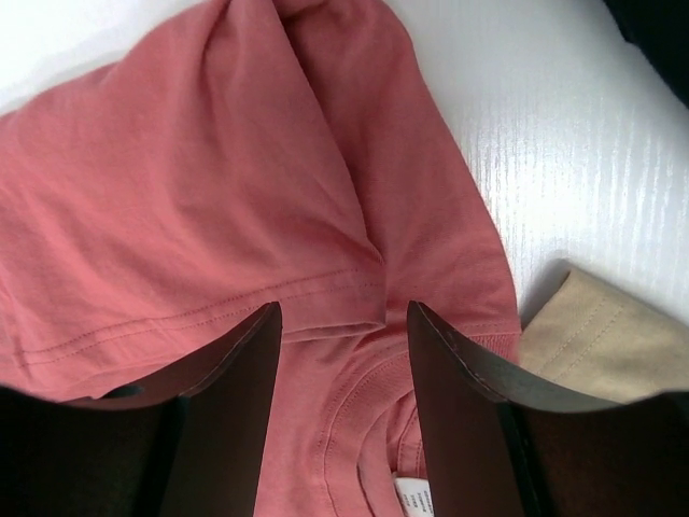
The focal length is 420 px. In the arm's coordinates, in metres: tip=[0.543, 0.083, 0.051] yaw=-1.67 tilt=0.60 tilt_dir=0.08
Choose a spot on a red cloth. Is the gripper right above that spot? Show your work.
Red cloth: pixel (266, 155)
Going straight down, the gripper lands at: (350, 288)
Offset right in the picture ≈ -0.032 m
Offset up in the picture ≈ 0.054 m
Picture right, in the arm's axes = (cos(yaw), sin(yaw)) = (cos(-1.67), sin(-1.67)) = (-0.099, -0.995)
Picture up, in the arm's axes = (-sin(yaw), cos(yaw)) = (0.995, -0.099)
Move = offset right × picture right + offset up × picture up = -0.032 × (-0.099, -0.995) + 0.054 × (0.995, -0.099) = (0.057, 0.026) m
New position = tip + move = (0.543, 0.083) + (0.057, 0.026) = (0.600, 0.109) m
Distance to move = √(0.057² + 0.026²) = 0.063 m
Lined up (within 0.02 m)? 0.063 ≥ 0.02, so no
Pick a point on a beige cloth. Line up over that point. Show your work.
Beige cloth: pixel (594, 341)
Going straight down, the gripper lands at: (350, 288)
Offset right in the picture ≈ 0.094 m
Offset up in the picture ≈ -0.015 m
Picture right, in the arm's axes = (cos(yaw), sin(yaw)) = (cos(-1.67), sin(-1.67)) = (-0.099, -0.995)
Picture up, in the arm's axes = (-sin(yaw), cos(yaw)) = (0.995, -0.099)
Move = offset right × picture right + offset up × picture up = 0.094 × (-0.099, -0.995) + (-0.015) × (0.995, -0.099) = (-0.024, -0.092) m
New position = tip + move = (0.543, 0.083) + (-0.024, -0.092) = (0.519, -0.009) m
Distance to move = √((-0.024)² + (-0.092)²) = 0.095 m
Lined up before the move (within 0.02 m)? 0.095 ≥ 0.02, so no
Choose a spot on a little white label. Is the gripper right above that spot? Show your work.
Little white label: pixel (412, 490)
Going straight down, the gripper lands at: (350, 288)
Offset right in the picture ≈ 0.029 m
Offset up in the picture ≈ -0.103 m
Picture right, in the arm's axes = (cos(yaw), sin(yaw)) = (cos(-1.67), sin(-1.67)) = (-0.099, -0.995)
Picture up, in the arm's axes = (-sin(yaw), cos(yaw)) = (0.995, -0.099)
Move = offset right × picture right + offset up × picture up = 0.029 × (-0.099, -0.995) + (-0.103) × (0.995, -0.099) = (-0.105, -0.019) m
New position = tip + move = (0.543, 0.083) + (-0.105, -0.019) = (0.438, 0.064) m
Distance to move = √((-0.105)² + (-0.019)²) = 0.107 m
Lined up (within 0.02 m)? 0.107 ≥ 0.02, so no
